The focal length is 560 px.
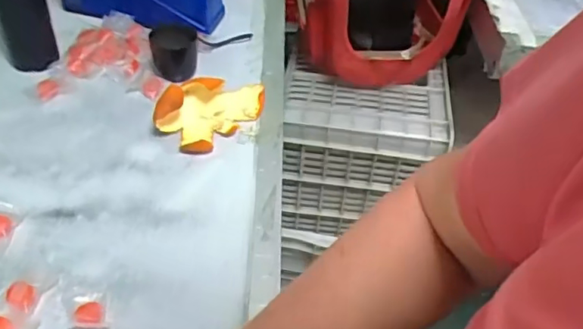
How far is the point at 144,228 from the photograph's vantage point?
487 millimetres

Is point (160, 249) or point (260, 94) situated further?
point (260, 94)

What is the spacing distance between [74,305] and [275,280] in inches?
6.13

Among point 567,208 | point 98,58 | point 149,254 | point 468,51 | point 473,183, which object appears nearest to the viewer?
point 567,208

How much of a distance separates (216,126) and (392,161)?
367 mm

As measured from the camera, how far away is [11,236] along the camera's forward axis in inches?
18.30

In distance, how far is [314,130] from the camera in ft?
2.774

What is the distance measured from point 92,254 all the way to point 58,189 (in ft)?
0.321

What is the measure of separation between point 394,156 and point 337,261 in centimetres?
51.7

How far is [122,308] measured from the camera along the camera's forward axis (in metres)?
0.427

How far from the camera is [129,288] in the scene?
43.9cm

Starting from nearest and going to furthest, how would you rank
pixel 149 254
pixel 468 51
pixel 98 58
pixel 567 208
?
pixel 567 208 < pixel 149 254 < pixel 98 58 < pixel 468 51

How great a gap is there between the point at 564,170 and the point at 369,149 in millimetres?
620

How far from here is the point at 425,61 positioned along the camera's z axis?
0.863m

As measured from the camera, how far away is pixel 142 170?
1.754 ft

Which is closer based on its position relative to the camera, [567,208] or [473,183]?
[567,208]

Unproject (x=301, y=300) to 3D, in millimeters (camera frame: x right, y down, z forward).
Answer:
(6, 84, 347)

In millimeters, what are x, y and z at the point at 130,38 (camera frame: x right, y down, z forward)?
(-193, -152, 673)

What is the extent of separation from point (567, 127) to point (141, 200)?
1.231 feet

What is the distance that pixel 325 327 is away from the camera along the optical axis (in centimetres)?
34.2

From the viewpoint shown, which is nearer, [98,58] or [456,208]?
[456,208]

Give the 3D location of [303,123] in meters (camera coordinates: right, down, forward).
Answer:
(0.019, -0.061, 0.846)

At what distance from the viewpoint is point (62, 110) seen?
1.860 feet
